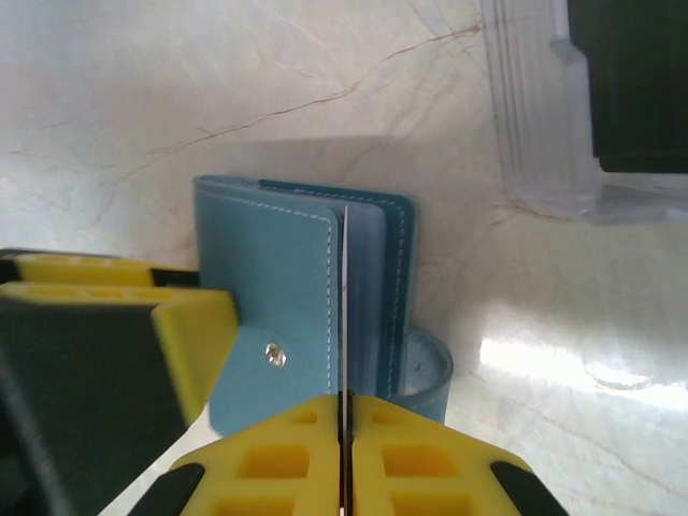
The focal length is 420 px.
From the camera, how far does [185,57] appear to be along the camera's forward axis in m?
0.152

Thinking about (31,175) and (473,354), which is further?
(31,175)

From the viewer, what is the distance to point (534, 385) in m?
0.119

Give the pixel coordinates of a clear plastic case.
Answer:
(527,129)

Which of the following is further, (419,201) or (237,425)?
(237,425)

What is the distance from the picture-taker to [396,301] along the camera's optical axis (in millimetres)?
121

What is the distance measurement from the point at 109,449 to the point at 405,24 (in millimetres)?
132

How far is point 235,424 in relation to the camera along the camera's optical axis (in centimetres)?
15.6

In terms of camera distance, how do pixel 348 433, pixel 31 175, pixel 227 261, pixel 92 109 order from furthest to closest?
pixel 31 175, pixel 92 109, pixel 227 261, pixel 348 433

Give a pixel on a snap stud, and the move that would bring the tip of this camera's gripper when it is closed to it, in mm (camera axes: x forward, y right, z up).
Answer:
(276, 355), offset (41, -21, 5)

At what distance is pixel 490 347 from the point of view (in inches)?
4.82

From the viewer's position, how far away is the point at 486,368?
4.91 inches

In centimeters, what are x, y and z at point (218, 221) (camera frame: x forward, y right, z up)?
(13.4, -3.8, 1.2)

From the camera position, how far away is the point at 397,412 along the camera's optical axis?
8.0cm

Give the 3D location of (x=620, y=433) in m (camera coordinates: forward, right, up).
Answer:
(0.111, 0.075, -0.046)

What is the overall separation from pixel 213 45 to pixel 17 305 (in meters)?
0.103

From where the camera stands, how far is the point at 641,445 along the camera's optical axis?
0.109 metres

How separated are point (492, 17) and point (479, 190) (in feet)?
0.137

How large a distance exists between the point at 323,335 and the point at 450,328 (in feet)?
0.128

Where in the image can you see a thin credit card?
(345, 301)
